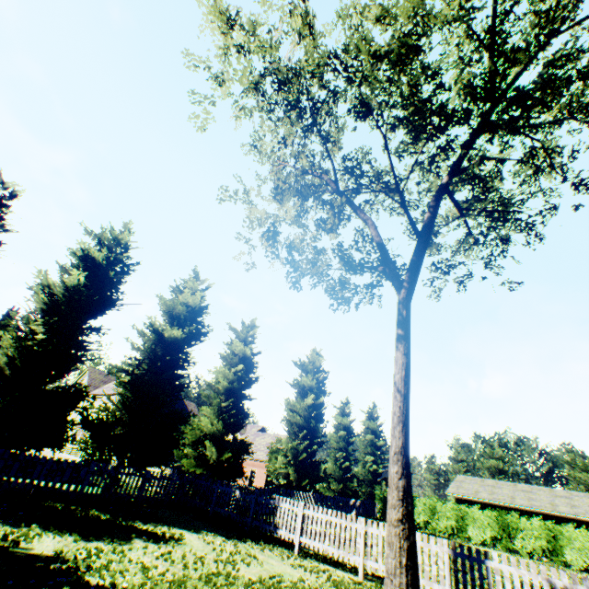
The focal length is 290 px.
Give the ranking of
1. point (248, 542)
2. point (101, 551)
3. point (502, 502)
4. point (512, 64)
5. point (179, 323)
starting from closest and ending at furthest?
1. point (101, 551)
2. point (248, 542)
3. point (512, 64)
4. point (179, 323)
5. point (502, 502)

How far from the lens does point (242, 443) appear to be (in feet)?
64.4

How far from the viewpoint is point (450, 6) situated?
31.3ft

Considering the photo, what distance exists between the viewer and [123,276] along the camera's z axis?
1617 centimetres

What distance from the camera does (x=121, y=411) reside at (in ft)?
47.8

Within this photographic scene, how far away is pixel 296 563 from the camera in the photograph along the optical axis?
9156 mm

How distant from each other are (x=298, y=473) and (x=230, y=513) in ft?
47.3

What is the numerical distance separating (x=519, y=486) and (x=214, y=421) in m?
33.6

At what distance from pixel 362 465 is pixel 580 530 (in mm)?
19437

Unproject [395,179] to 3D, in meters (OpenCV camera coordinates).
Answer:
(3.68, -4.19, 10.76)

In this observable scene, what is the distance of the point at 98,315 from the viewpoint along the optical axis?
14398mm

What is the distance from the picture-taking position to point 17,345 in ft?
38.7

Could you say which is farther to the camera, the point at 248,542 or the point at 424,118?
the point at 424,118

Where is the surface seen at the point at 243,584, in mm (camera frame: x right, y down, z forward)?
(-1076, 6116, 6203)

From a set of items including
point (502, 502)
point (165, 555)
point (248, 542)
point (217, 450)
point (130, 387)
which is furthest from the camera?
point (502, 502)

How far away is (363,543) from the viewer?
30.2 feet

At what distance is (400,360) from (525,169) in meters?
10.9

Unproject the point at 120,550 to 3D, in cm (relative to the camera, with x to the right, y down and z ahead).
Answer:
(-392, 576, 662)

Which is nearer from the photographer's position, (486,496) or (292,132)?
(292,132)

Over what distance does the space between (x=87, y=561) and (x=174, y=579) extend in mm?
1739

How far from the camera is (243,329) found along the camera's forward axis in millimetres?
23203

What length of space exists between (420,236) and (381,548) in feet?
34.2

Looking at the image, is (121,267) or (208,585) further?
(121,267)
